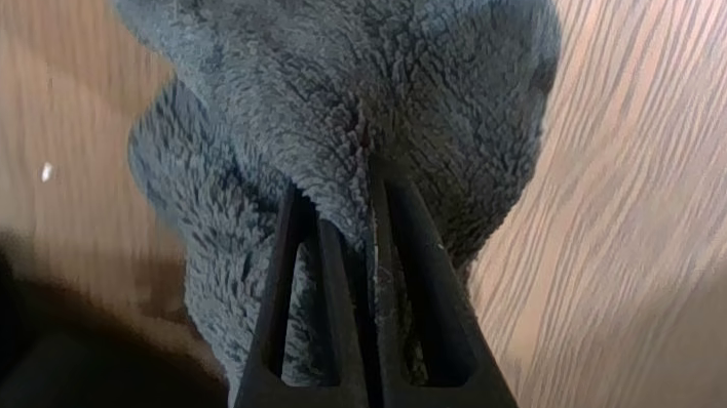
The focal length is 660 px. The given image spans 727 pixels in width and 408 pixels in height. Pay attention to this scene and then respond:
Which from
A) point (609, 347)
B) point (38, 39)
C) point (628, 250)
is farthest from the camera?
point (609, 347)

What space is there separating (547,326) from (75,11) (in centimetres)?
40.5

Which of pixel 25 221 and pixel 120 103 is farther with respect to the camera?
pixel 25 221

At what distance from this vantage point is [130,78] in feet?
1.354

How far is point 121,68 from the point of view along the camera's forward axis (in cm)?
40.9

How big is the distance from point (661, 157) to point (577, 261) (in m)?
0.094

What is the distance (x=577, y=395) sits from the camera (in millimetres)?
572

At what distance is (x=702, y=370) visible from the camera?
547 mm

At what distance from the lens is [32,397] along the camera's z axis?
436mm

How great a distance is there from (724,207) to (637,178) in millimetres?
64

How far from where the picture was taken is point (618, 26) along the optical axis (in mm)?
386

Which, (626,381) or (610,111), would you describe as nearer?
(610,111)

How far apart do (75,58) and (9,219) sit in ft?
0.523

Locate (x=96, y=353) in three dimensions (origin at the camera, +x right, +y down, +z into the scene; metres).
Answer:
(-0.212, 0.117, 0.502)

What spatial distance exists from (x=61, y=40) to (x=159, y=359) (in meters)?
0.290

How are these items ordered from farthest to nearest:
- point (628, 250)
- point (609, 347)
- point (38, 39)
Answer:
point (609, 347), point (628, 250), point (38, 39)

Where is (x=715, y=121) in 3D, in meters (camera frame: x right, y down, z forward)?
(0.210, -0.050, 0.420)

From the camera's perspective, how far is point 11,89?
421 millimetres

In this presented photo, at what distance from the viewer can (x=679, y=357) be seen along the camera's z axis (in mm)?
540

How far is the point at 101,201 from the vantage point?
1.543 ft

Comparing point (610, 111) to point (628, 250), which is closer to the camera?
point (610, 111)

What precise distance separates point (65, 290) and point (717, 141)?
0.487m

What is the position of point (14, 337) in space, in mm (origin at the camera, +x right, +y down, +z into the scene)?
(-284, 108, 508)
